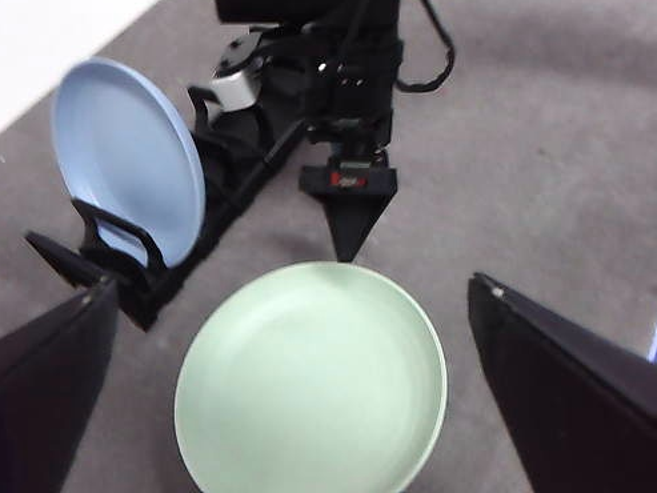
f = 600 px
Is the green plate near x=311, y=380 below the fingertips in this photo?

Yes.

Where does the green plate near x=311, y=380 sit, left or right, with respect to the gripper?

Right.

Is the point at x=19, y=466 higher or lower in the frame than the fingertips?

Lower.

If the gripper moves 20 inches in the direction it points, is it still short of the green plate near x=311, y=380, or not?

No.

